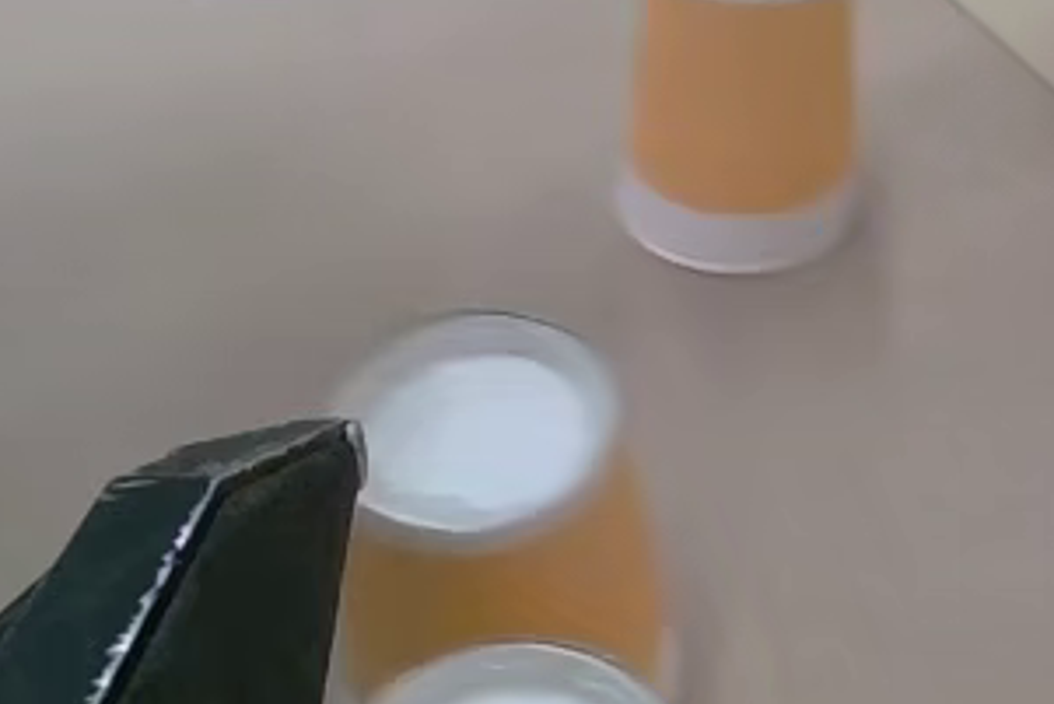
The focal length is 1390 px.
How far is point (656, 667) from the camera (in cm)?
28.6
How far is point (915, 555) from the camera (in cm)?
32.2
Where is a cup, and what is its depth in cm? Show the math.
Position in the image: (740, 183)
Edges: (639, 82), (852, 82)
Size in pixels = 852 - 639 = 213 px
Real size ~ 5.7 cm
Depth = focal length * real size / size in pixels = 1390 * 5.7 / 213 = 37.2 cm
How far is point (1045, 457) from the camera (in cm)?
34.4
